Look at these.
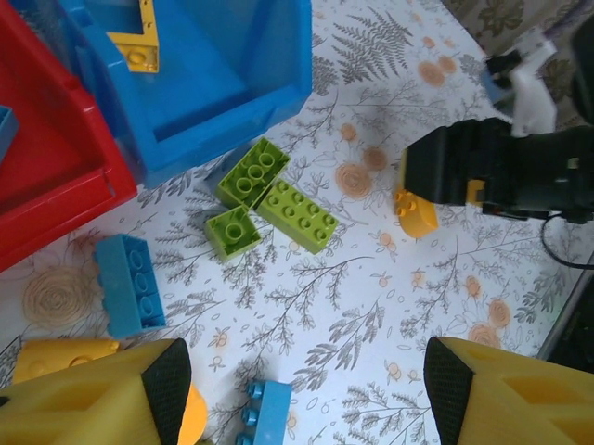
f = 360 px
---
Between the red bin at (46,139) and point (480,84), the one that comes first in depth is the red bin at (46,139).
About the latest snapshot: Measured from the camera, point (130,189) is 0.246 m away.
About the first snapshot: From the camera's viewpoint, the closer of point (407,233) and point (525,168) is point (525,168).
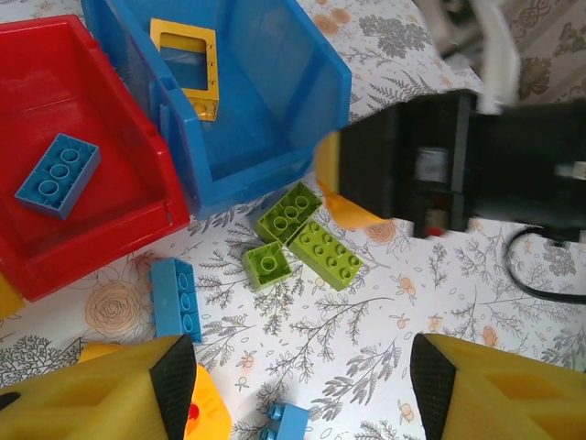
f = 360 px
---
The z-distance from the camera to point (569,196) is 0.144 m.
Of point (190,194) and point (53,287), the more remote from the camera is point (190,194).
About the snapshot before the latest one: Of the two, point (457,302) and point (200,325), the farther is point (457,302).
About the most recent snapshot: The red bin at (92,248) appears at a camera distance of 0.247 m.
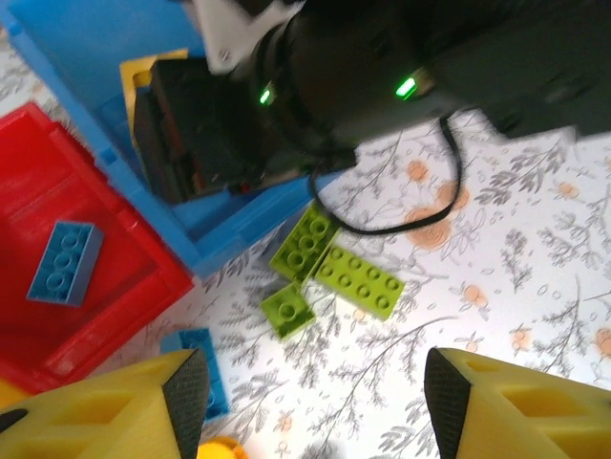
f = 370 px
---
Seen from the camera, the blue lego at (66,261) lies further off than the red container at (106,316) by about 0.042 m.
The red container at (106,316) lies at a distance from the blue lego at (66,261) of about 0.078 m.
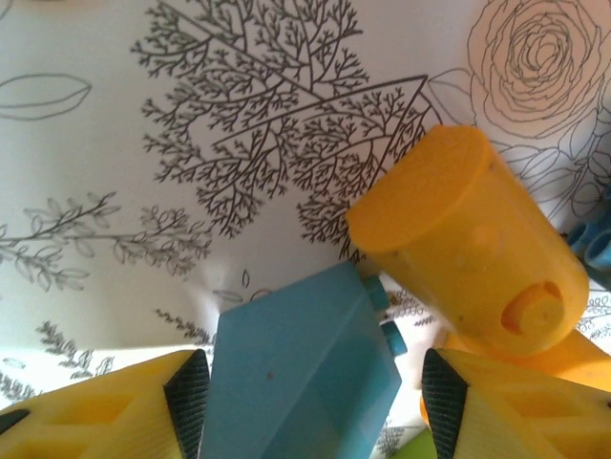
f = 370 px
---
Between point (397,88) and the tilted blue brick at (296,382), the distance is 0.067 m.
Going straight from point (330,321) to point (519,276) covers 0.040 m.
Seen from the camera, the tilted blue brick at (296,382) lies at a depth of 0.076 m.
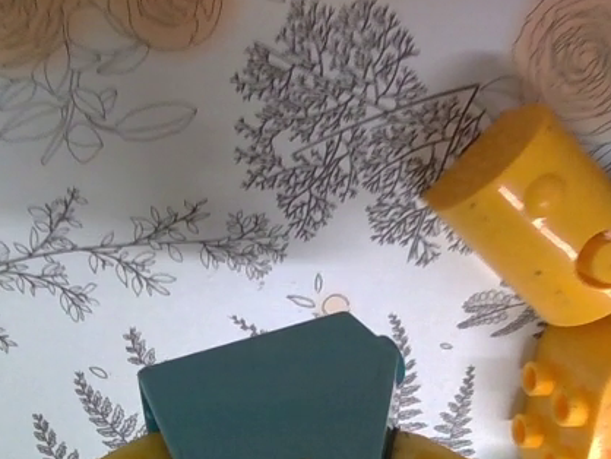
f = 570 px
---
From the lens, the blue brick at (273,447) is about 0.074 m away.
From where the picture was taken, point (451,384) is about 0.163 m away.
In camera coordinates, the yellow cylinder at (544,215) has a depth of 0.126 m.
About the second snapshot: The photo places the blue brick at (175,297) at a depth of 0.254 m.
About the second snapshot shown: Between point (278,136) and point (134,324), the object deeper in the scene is point (278,136).
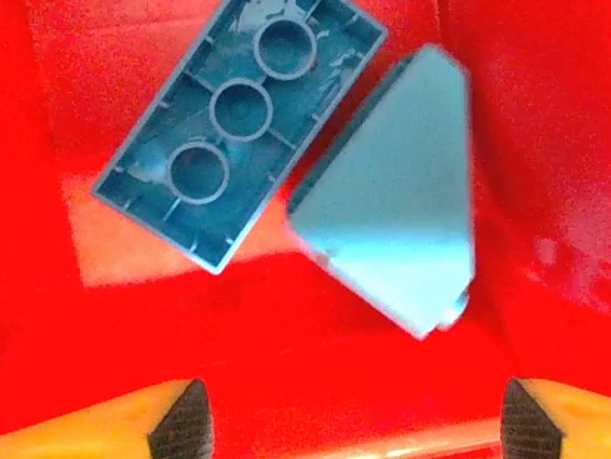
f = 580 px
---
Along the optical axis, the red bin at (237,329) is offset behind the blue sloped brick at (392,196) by 0.035 m.
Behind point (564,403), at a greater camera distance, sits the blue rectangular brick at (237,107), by 0.042 m.
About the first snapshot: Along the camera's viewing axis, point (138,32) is 0.321 m out.
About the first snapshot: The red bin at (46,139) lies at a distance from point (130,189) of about 0.084 m.
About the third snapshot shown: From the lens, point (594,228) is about 0.321 m away.
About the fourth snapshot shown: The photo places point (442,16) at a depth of 0.078 m.
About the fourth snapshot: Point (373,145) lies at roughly 0.087 m from the camera.
